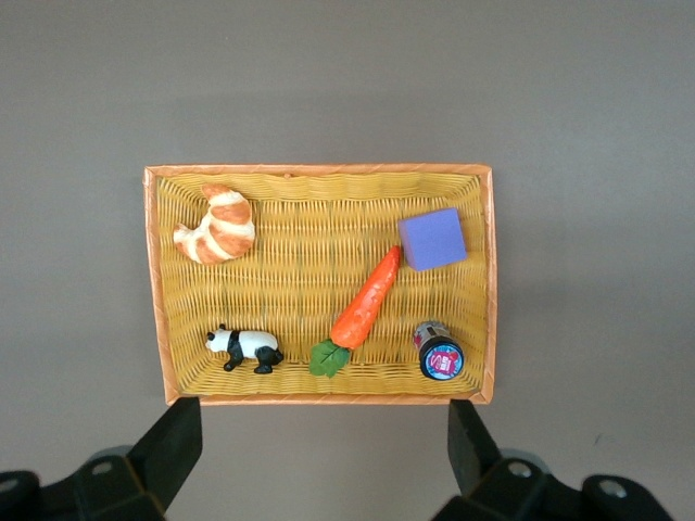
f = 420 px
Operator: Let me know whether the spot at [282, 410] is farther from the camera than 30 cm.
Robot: yes
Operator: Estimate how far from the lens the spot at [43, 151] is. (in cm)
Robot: 52.7 cm
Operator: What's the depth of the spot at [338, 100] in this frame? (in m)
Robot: 0.524 m
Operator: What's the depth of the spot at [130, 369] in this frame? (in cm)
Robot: 56.2 cm
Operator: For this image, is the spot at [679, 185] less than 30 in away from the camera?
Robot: yes
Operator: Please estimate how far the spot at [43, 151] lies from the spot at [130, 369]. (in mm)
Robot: 301 mm
